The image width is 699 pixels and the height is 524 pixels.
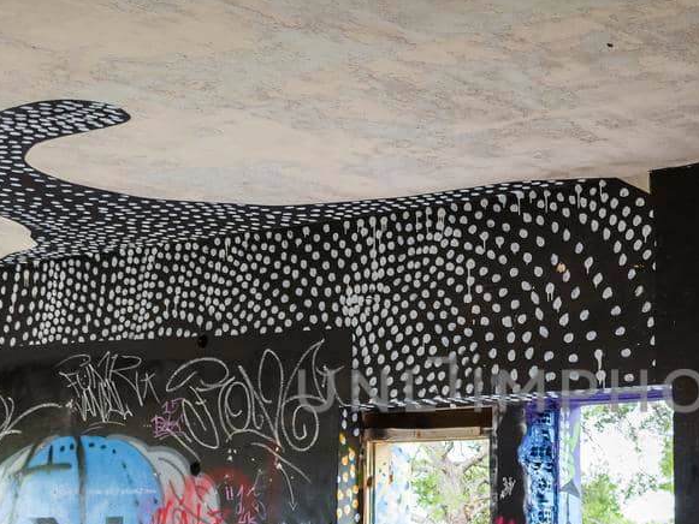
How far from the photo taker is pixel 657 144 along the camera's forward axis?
463 centimetres

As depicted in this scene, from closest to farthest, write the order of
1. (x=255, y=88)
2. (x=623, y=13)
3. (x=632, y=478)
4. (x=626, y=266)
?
1. (x=623, y=13)
2. (x=255, y=88)
3. (x=626, y=266)
4. (x=632, y=478)

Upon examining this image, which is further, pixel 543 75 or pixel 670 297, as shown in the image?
pixel 670 297

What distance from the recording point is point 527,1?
3.36 meters

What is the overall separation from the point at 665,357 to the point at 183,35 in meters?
2.34

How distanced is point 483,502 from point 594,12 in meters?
3.49

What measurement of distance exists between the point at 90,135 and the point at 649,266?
2.28m

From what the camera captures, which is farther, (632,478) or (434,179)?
(632,478)

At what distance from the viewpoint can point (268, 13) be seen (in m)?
3.56

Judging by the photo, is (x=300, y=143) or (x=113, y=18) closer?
(x=113, y=18)

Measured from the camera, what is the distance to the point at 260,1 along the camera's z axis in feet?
11.4

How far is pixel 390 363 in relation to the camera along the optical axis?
19.0ft

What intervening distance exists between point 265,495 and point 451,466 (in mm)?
1204

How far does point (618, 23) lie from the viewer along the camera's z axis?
347 cm

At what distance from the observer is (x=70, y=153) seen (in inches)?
200

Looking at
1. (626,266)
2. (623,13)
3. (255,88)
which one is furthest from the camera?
(626,266)

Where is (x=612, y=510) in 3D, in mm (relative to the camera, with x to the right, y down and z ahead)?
(2099, 1990, 9210)

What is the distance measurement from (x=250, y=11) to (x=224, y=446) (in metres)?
3.25

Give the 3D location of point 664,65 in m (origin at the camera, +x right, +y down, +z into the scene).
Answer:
(1.01, -0.64, 3.77)

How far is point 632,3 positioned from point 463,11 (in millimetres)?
478

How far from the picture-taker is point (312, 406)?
600 centimetres

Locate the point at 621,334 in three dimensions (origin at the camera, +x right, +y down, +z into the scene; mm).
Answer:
(1164, 306, 4991)

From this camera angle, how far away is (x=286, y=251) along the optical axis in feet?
20.7
